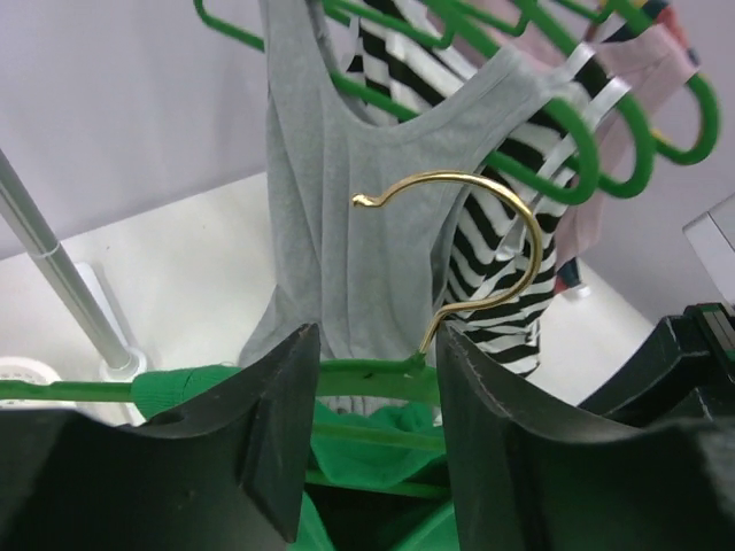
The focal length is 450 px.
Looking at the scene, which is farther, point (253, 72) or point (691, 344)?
point (253, 72)

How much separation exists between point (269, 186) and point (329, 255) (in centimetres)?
10.3

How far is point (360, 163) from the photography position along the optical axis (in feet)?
1.34

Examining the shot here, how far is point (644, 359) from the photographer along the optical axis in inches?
7.44

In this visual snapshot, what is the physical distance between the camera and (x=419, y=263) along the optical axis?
1.417 feet

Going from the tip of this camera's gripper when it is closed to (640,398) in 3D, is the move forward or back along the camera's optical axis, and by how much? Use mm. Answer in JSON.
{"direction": "forward", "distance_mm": 37}

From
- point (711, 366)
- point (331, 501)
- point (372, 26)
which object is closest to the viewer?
point (711, 366)

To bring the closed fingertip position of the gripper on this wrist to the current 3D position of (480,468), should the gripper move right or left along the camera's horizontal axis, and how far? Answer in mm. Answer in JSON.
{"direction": "right", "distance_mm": 19}

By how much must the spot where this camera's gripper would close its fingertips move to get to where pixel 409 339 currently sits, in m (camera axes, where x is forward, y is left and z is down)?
(0.393, -0.042, 0.057)

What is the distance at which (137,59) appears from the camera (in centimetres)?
56.3

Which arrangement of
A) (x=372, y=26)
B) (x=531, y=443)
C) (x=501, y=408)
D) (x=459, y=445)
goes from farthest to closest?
(x=372, y=26) > (x=459, y=445) > (x=501, y=408) > (x=531, y=443)

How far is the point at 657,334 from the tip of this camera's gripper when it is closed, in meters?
0.12

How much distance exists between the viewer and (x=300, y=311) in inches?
23.69

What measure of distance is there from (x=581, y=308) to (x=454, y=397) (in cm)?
68.1

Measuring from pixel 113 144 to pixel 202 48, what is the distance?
0.18 meters

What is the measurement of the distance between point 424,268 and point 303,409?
323mm

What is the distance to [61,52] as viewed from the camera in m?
0.51

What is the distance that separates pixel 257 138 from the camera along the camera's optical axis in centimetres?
76.3

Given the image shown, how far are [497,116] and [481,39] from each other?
50 millimetres

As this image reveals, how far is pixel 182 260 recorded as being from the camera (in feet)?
2.22

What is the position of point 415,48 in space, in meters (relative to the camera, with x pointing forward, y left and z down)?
(0.331, -0.031, -0.169)

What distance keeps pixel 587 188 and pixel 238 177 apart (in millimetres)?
639

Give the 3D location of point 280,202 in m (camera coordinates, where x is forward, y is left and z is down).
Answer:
(0.512, 0.106, -0.084)

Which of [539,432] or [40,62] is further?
[40,62]

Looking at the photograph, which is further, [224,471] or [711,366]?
[711,366]

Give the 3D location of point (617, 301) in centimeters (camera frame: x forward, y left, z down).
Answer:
(73.6, -40.3, 4.1)

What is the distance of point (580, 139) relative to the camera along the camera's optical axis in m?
0.28
